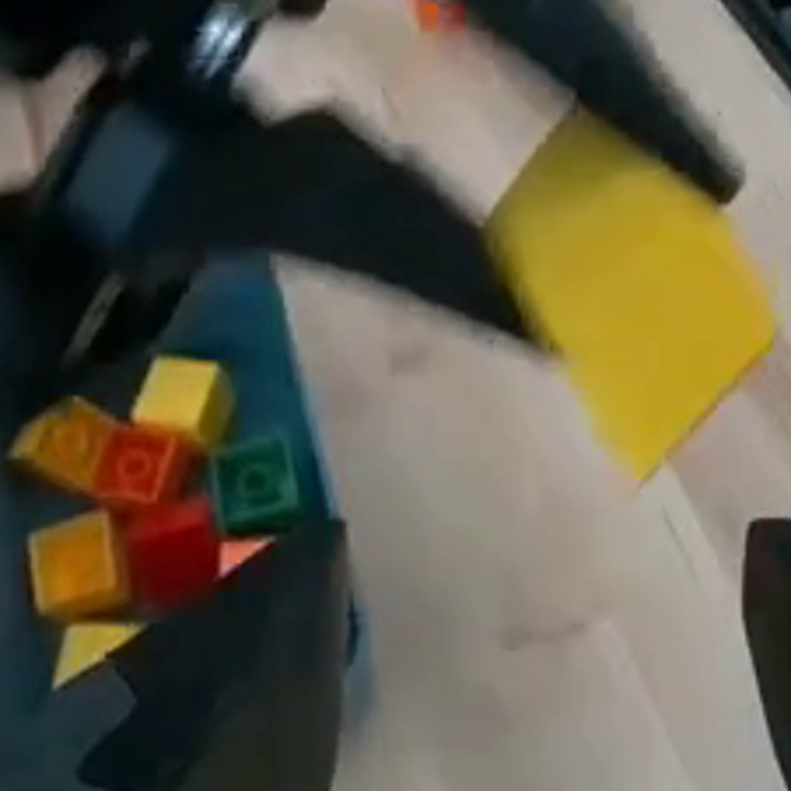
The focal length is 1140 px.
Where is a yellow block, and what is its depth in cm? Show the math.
Pixel: (631, 285)
Opposite edges: (544, 334), (729, 221)
Span in the image = √((729 - 544)² + (334 - 221)²) = 217 px
Physical span ≈ 3.2 cm
Depth = focal length × physical span / span in the image = 1140 × 3.2 / 217 = 16.8 cm
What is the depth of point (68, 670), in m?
0.414
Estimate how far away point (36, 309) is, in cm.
18.4
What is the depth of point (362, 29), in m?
0.611
